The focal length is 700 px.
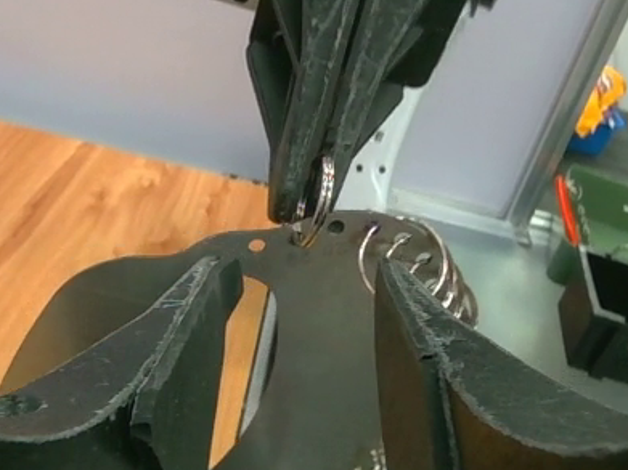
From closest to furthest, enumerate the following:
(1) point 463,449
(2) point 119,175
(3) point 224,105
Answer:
(1) point 463,449
(2) point 119,175
(3) point 224,105

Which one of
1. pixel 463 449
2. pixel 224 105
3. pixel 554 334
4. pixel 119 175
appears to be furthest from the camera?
pixel 224 105

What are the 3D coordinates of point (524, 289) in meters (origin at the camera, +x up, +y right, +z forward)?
(-0.062, 0.242, 0.808)

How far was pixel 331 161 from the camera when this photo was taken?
0.165 metres

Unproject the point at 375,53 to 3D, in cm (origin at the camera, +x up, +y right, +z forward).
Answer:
(4.4, 1.5, 16.5)

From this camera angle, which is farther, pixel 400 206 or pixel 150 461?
pixel 400 206

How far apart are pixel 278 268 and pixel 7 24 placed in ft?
2.637

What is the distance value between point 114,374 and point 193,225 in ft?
2.239

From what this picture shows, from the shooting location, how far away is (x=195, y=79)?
85.3cm

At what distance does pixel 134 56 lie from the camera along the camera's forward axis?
0.842 metres

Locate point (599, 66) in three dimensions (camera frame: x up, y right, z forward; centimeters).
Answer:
(19.6, 33.1, 79.5)

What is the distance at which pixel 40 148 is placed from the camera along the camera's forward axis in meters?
0.807

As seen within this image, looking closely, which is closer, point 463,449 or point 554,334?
point 463,449

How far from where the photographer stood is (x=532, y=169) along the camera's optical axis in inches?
34.57

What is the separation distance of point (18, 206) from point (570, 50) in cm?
63.8

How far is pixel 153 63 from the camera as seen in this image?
0.846m

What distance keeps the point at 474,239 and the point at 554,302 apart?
123mm

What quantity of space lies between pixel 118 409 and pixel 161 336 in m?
0.027

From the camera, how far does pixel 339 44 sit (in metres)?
0.164

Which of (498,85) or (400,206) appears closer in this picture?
(498,85)

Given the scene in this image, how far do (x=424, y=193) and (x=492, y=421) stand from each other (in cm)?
86.2

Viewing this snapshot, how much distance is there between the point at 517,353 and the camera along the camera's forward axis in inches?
28.08

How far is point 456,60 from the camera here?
814 millimetres
